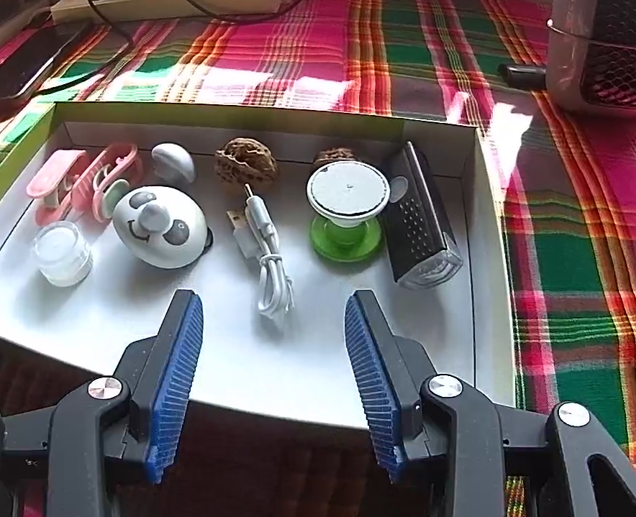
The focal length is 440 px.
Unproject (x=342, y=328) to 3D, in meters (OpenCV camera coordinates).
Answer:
(0.010, 0.029, 0.179)

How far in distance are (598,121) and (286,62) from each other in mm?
242

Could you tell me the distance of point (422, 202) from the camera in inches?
7.14

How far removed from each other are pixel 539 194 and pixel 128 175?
0.739 ft

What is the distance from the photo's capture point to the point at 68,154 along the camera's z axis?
0.210 metres

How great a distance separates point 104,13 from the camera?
36.2 cm

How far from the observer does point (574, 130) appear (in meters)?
0.261

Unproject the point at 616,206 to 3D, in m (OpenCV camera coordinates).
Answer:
(0.180, -0.023, 0.219)

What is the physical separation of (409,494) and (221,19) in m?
0.383

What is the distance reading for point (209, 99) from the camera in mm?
273

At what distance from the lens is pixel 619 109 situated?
0.257 meters

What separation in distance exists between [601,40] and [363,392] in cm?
26.5

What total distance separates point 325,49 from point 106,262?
23.2 cm

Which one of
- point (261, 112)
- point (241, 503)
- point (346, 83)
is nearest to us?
point (241, 503)

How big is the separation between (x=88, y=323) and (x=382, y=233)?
140 millimetres

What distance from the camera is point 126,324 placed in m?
0.176

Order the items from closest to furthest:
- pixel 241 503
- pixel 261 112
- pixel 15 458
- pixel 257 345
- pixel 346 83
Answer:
pixel 15 458 → pixel 241 503 → pixel 257 345 → pixel 261 112 → pixel 346 83

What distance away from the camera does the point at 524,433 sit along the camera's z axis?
0.076m

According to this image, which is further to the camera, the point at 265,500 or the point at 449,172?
the point at 449,172

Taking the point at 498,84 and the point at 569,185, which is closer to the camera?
the point at 569,185

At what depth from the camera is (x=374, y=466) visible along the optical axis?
146 mm

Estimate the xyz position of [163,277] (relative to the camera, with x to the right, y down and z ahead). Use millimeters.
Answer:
(-69, 10, 191)
